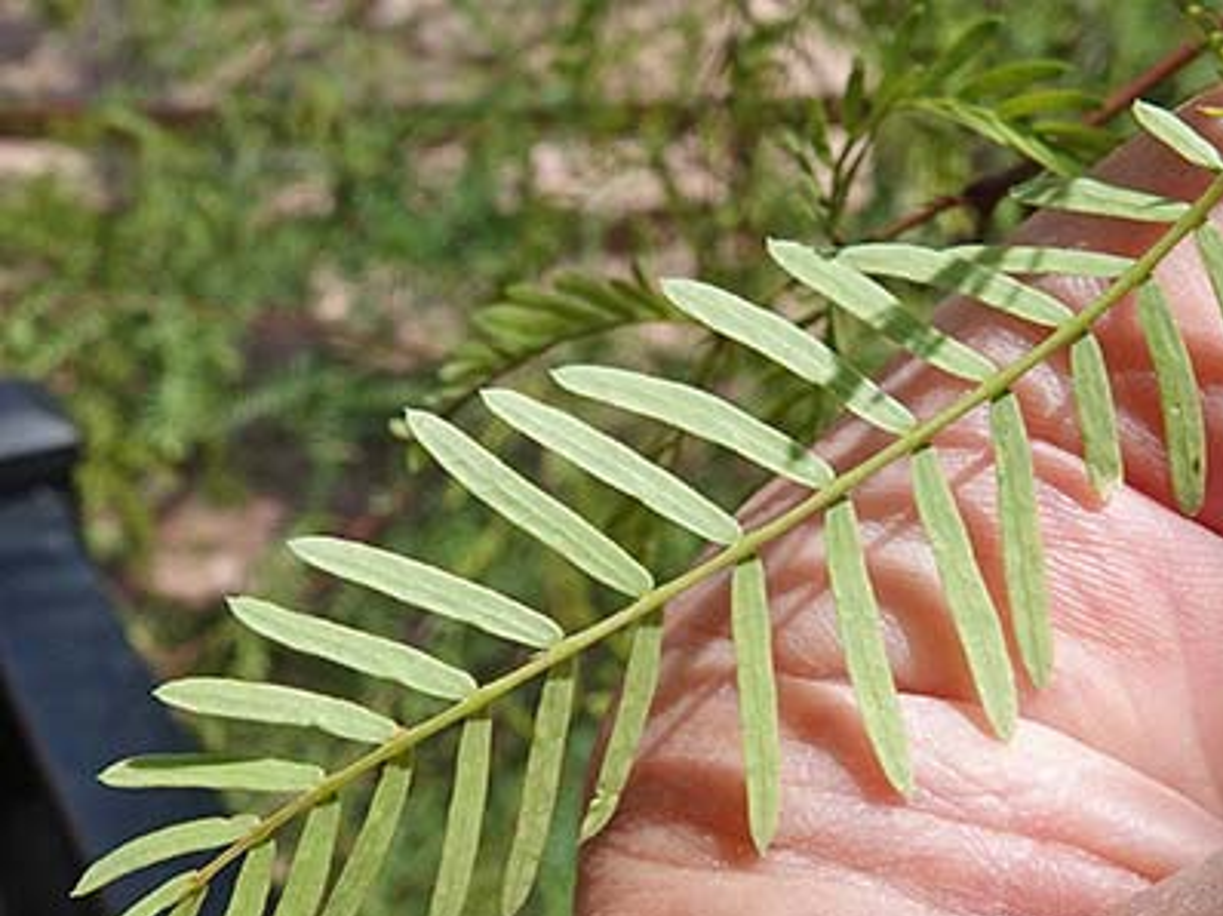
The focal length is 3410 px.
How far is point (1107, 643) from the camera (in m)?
0.259
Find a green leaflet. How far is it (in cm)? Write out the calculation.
Position in the image: (757, 699)
Edges: (748, 560), (766, 852)
Size in pixels = sqrt((766 - 748)^2 + (852 - 560)^2) = 293 px
Actual size ≈ 1.9 cm
Depth = focal length * actual size / size in pixels = 3410 * 1.9 / 293 = 22.1 cm
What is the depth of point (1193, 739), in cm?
26.6
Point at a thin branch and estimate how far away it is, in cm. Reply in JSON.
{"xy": [757, 536], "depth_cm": 21.8}
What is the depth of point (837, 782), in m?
0.241
